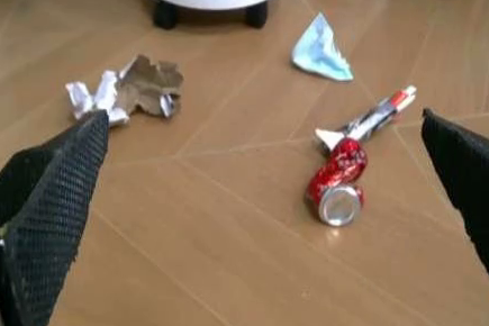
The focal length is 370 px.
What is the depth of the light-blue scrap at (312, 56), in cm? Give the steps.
Real size ≈ 9.8 cm
Edge pixels: (294, 65), (336, 46)
Size in pixels = √((336 − 294)² + (65 − 46)²) = 46 px
Depth = focal length × real size / size in pixels = 370 × 9.8 / 46 = 78.8 cm
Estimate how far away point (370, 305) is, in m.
0.462
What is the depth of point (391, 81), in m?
0.788
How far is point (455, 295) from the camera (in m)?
0.472
